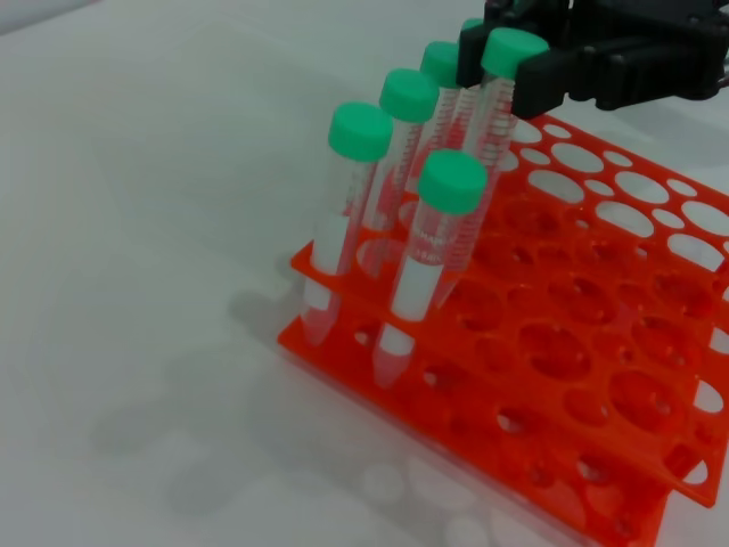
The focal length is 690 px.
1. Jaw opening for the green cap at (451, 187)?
around 0.8 inches
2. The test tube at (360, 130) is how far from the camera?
around 8.7 inches
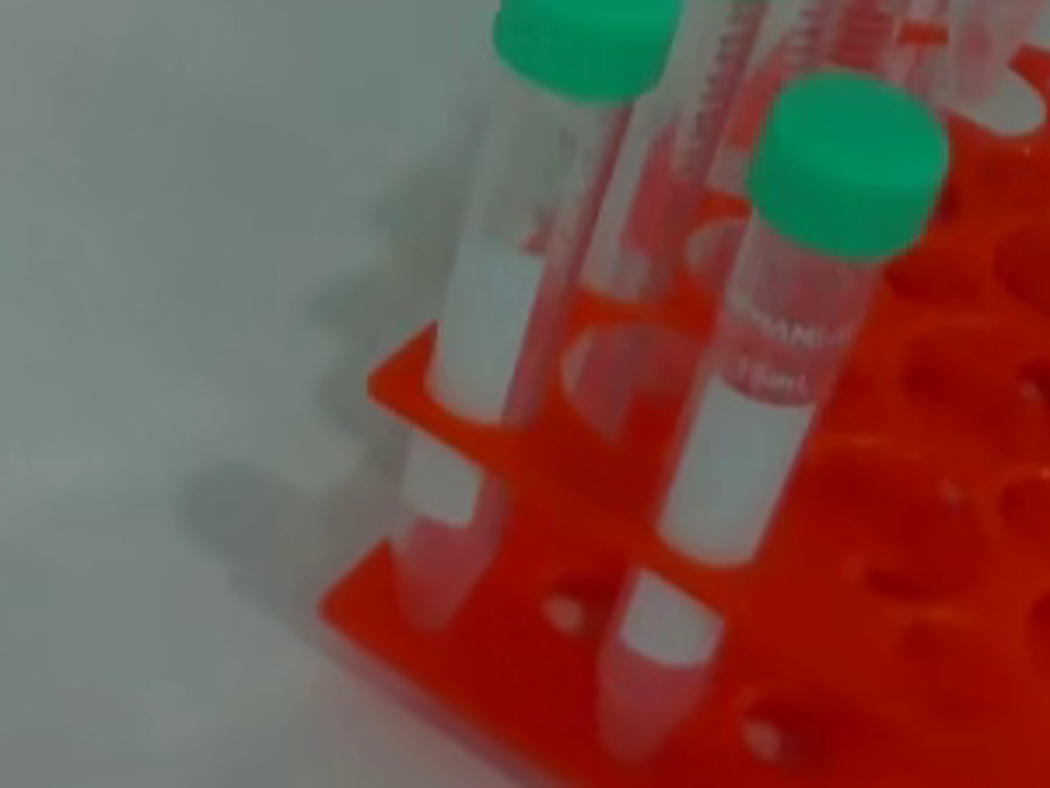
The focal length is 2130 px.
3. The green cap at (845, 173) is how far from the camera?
around 8.9 inches
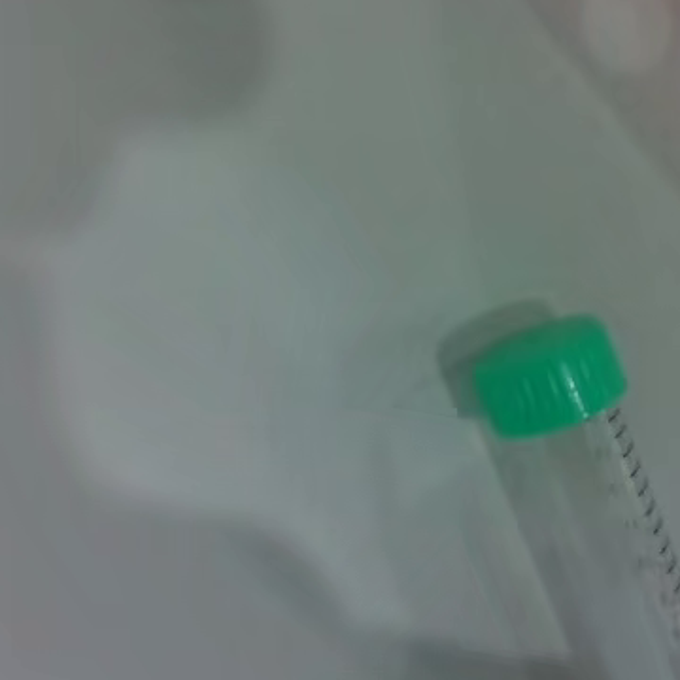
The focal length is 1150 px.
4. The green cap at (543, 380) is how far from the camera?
around 6.5 inches
